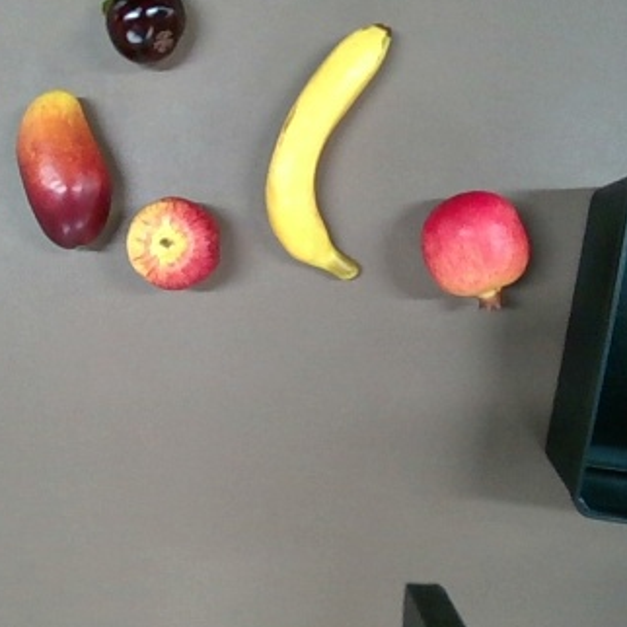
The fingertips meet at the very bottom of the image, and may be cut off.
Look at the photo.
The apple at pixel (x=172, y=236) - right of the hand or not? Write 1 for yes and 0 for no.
0
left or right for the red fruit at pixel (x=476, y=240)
Right.
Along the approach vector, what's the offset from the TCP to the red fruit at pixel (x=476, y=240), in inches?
14.8 inches.
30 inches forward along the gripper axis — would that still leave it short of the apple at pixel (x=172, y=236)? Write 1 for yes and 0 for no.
0
